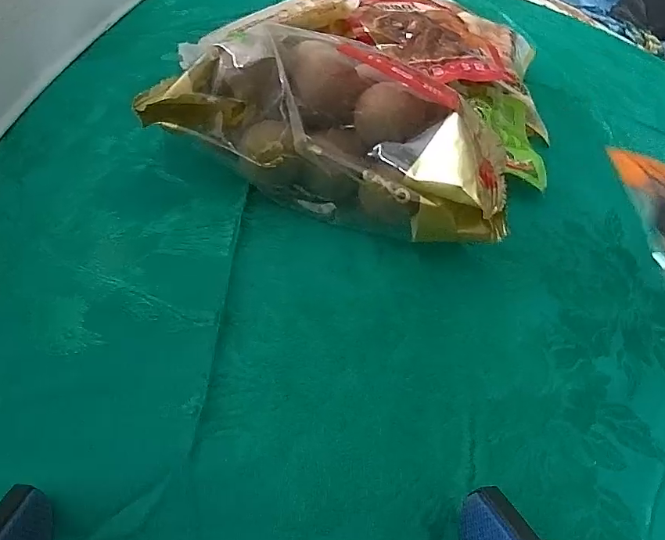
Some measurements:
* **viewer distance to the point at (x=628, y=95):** 369 mm
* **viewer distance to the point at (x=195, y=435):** 111 mm
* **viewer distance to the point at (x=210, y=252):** 152 mm
